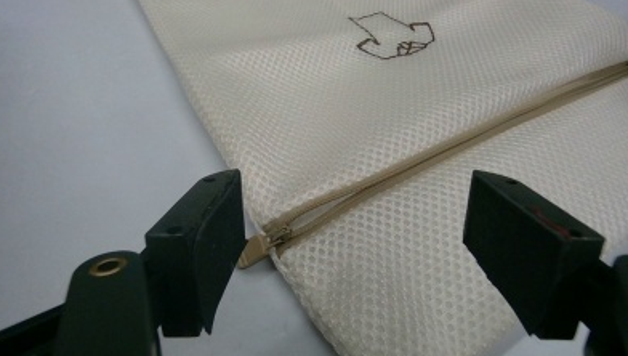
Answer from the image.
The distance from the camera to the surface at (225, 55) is 23 centimetres.
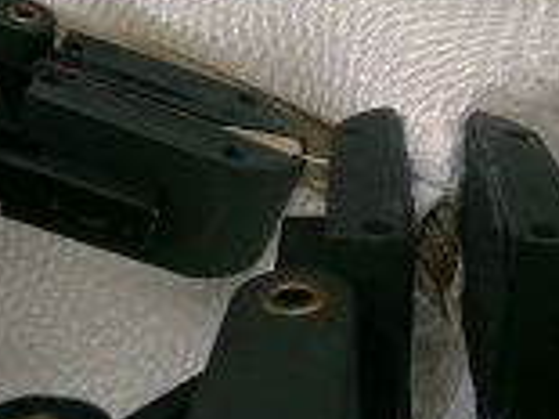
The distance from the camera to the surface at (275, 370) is 6 centimetres.
